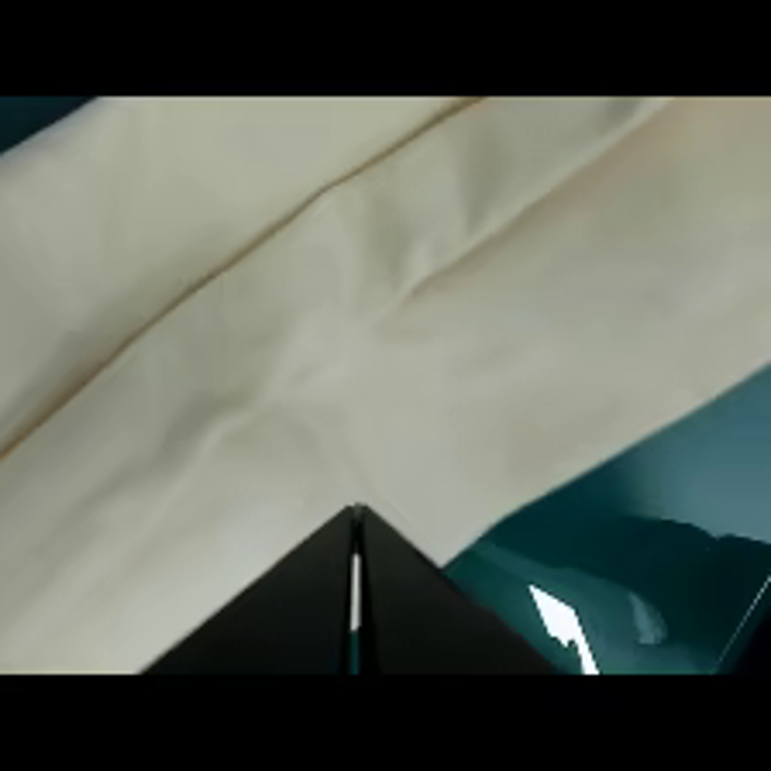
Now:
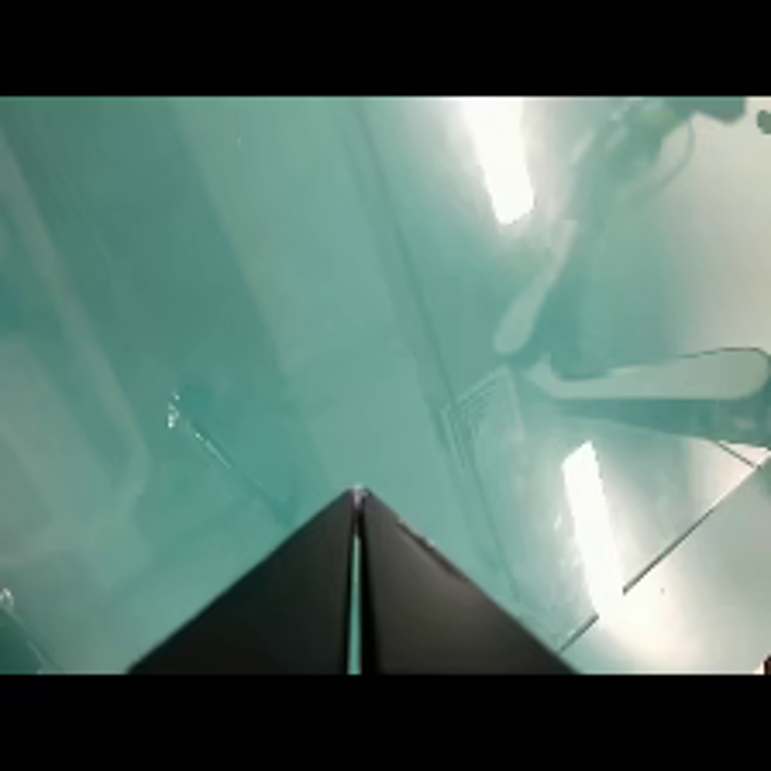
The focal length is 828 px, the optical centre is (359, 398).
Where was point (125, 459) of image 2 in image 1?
out of view
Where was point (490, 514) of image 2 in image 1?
out of view
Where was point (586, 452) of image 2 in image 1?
out of view
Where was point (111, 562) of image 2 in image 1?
out of view
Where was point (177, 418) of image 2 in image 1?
out of view
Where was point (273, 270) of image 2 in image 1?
out of view
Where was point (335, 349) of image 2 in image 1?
out of view
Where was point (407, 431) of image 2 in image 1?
out of view
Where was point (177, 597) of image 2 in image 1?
out of view
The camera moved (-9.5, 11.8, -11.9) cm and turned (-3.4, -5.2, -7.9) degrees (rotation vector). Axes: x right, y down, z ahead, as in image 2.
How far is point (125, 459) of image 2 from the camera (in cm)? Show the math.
In image 1: out of view, so can't triangulate
Depth ≈ 33.6 cm
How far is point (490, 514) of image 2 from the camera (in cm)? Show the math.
In image 1: out of view, so can't triangulate
Depth ≈ 45.5 cm
